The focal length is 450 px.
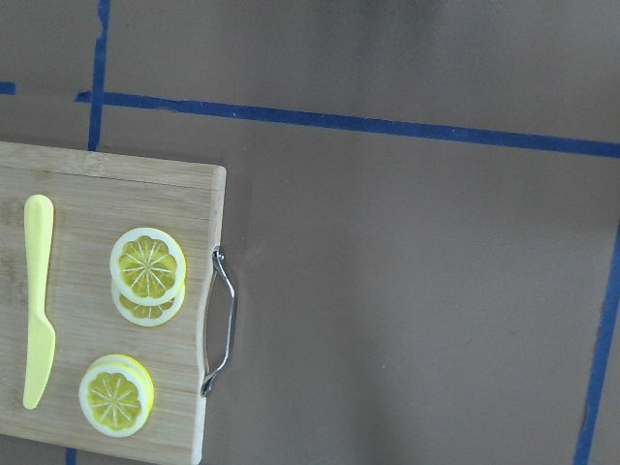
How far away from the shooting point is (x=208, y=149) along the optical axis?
344 millimetres

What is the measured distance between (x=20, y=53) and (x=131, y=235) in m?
0.179

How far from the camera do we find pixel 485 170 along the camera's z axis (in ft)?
1.049

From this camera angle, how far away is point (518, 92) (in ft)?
1.025

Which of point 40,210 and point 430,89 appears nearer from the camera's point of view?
point 430,89

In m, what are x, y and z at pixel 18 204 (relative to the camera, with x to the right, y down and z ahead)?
(-0.230, -0.021, 0.352)

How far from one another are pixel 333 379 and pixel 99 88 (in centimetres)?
29.3

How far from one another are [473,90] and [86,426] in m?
0.390

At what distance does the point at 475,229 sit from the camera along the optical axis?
0.324 metres

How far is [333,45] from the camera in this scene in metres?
0.326

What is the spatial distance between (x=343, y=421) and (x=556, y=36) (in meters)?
0.320

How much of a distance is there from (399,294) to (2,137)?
0.345 meters

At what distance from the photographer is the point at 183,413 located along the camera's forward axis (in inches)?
13.74

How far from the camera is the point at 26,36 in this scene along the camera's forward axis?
0.357 m

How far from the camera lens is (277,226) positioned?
1.125 feet

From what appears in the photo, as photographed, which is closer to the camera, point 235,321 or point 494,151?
point 494,151

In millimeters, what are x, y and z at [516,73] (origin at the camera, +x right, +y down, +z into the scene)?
(143, -110, 311)

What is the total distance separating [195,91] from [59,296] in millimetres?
192

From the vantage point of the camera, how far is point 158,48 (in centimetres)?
34.3

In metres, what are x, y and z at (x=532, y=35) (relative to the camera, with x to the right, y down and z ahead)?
(0.152, -0.135, 0.308)

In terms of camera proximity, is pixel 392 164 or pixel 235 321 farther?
pixel 235 321
